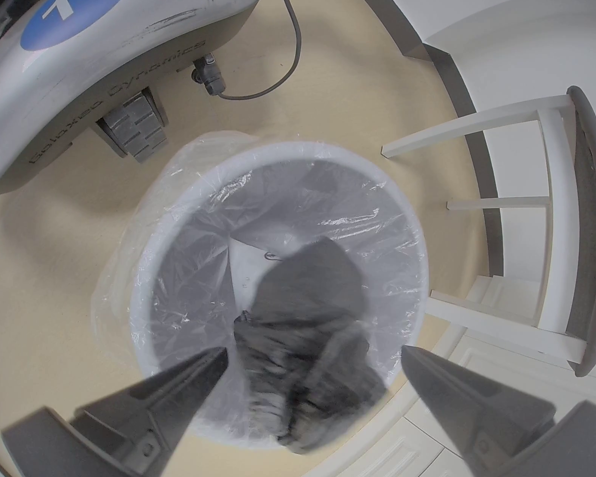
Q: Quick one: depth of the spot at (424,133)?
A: Maybe 34.8 cm.
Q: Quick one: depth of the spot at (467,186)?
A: Maybe 71.1 cm.
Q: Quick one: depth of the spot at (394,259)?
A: Maybe 17.3 cm.
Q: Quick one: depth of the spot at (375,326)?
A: Maybe 18.0 cm.
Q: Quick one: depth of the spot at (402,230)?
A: Maybe 15.7 cm.
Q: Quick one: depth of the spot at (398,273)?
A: Maybe 17.4 cm.
